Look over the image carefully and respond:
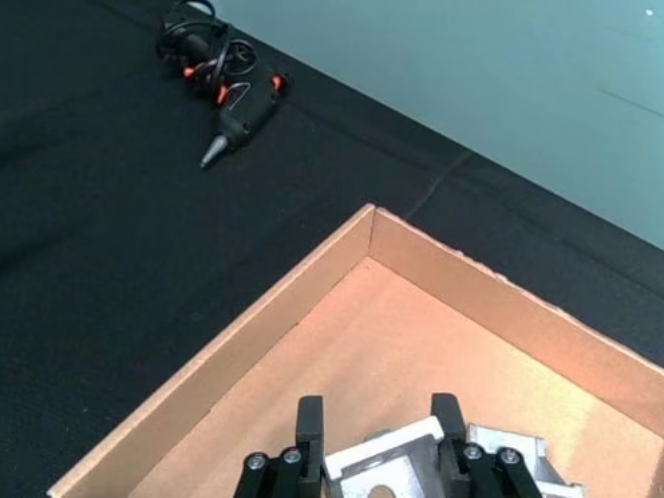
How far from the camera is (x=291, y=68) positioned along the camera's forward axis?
45.6 cm

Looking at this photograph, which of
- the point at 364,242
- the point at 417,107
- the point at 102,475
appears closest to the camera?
the point at 102,475

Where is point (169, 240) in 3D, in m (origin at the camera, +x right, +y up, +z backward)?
(-0.098, 0.005, -0.320)

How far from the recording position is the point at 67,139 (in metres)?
0.374

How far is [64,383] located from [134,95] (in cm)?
24.7

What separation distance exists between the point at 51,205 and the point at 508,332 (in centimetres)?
28.4

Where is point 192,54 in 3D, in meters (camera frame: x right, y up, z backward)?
(-0.109, 0.151, -0.406)

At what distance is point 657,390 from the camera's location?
246 millimetres

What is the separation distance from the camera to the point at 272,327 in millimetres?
263

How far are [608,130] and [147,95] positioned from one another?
49.9cm

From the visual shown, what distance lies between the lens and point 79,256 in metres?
0.306

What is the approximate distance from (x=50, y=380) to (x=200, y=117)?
224 mm

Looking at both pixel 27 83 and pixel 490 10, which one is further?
pixel 490 10

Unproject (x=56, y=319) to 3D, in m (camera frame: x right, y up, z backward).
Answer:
(-0.145, -0.037, -0.278)

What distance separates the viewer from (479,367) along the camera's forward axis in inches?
10.93

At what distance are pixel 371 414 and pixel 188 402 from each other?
0.283 ft

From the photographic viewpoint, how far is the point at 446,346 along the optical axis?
0.285m

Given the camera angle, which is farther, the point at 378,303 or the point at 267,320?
the point at 378,303

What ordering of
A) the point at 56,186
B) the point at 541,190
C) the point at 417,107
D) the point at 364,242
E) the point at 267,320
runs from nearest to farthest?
the point at 267,320 → the point at 364,242 → the point at 56,186 → the point at 541,190 → the point at 417,107

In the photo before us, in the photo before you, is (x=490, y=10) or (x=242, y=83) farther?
(x=490, y=10)

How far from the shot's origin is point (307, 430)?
0.148 m

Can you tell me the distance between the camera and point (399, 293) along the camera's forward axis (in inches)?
11.99
